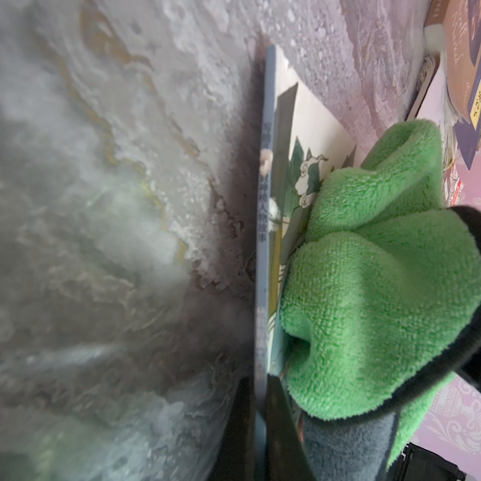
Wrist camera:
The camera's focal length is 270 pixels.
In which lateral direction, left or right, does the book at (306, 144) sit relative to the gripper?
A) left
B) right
B)
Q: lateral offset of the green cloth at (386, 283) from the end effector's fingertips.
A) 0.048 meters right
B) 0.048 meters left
A)
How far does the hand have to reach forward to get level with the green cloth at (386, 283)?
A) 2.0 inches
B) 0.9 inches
B)
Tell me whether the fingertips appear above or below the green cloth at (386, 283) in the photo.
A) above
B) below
B)
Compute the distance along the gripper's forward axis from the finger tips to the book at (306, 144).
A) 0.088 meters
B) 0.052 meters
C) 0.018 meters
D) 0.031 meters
B)
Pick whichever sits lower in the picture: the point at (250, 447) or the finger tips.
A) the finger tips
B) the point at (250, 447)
B)
